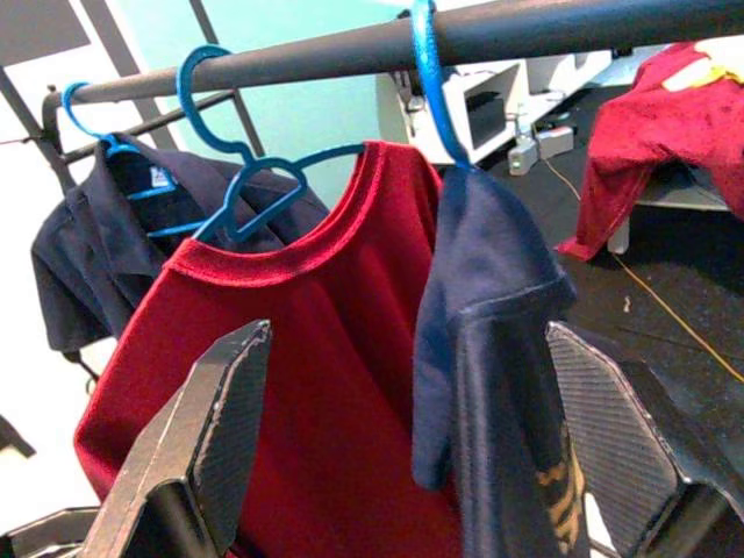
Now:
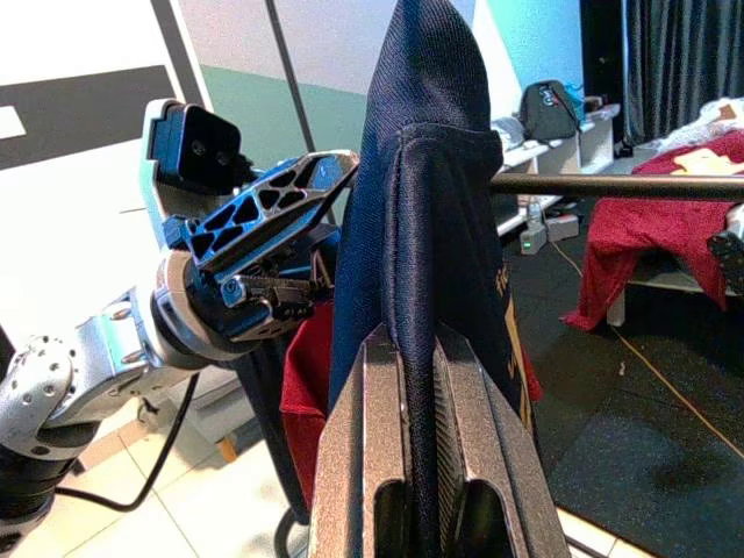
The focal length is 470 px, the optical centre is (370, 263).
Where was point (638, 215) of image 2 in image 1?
[651, 120]
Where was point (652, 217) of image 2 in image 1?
[669, 122]
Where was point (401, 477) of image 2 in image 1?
moved
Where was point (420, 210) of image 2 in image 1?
moved
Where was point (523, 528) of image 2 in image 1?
on the gripper
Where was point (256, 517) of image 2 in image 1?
hidden
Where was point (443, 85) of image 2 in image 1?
moved
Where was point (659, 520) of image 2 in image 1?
hidden
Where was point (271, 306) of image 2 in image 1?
moved
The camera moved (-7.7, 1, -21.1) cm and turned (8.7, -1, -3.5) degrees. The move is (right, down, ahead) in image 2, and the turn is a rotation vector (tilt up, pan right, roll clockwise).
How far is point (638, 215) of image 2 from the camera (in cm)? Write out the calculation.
Match in image 1: (651, 120)
Lens distortion: small
With the camera's turn undone = (651, 120) rotated by (-8.7, 1, 3.5) degrees = (659, 211)
Disparity in x = 659 - 638 = 21 px
Pixels from centre = 659 - 370 = 289 px
Depth = (focal length × move right - pixels from centre × move ahead) / disparity = (470 × (-7.7) - 289 × (-21.1)) / 21 = (-3619 - (-6097.9)) / 21 = 2478.9 / 21 = 118.0 cm
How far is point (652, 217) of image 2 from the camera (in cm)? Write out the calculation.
Match in image 1: (669, 122)
Lens distortion: small
With the camera's turn undone = (669, 122) rotated by (-8.7, 1, 3.5) degrees = (677, 214)
Disparity in x = 677 - 652 = 25 px
Pixels from centre = 677 - 370 = 307 px
Depth = (focal length × move right - pixels from centre × move ahead) / disparity = (470 × (-7.7) - 307 × (-21.1)) / 25 = (-3619 - (-6477.7)) / 25 = 2858.7 / 25 = 114.3 cm
